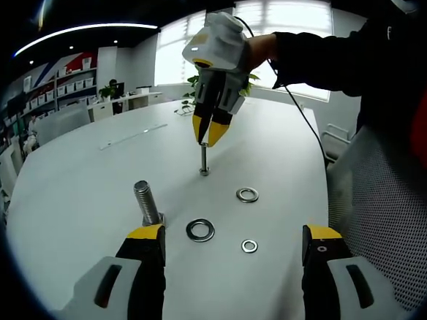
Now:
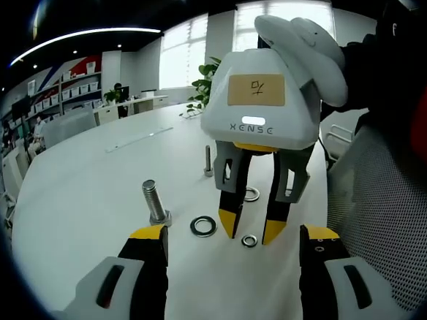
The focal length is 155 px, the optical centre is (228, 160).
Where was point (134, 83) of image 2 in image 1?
[130, 79]
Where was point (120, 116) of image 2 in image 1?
[114, 112]
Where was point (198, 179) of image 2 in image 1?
[193, 179]
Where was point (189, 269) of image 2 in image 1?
[185, 276]
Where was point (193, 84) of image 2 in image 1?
[189, 80]
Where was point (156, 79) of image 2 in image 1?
[151, 75]
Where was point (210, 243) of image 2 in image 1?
[208, 248]
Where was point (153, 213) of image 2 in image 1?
[146, 217]
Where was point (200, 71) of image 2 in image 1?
[196, 68]
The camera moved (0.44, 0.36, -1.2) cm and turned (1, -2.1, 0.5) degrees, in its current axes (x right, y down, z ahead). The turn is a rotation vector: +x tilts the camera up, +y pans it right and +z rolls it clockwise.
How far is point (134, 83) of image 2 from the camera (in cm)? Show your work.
Match in image 1: (130, 79)
Lens distortion: too large to triangulate
Depth by eye: about 440.9 cm
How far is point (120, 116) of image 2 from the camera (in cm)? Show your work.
Match in image 1: (114, 112)
Lens distortion: too large to triangulate
Depth by eye: about 267.8 cm
